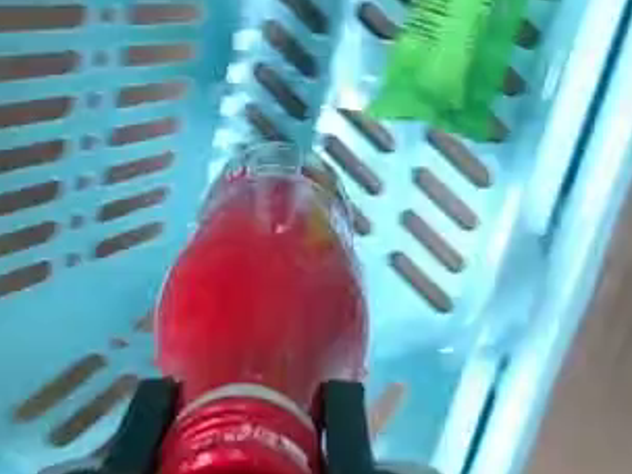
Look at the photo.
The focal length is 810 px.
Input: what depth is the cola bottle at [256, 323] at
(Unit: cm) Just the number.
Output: 16.1
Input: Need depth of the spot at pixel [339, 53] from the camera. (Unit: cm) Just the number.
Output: 37.2
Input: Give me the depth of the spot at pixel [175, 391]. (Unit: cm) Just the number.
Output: 14.8
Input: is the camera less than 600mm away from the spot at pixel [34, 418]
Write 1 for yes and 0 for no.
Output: 1
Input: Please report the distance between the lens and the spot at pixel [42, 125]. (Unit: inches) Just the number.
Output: 12.5
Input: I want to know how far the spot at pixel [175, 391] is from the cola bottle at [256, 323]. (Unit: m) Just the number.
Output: 0.021
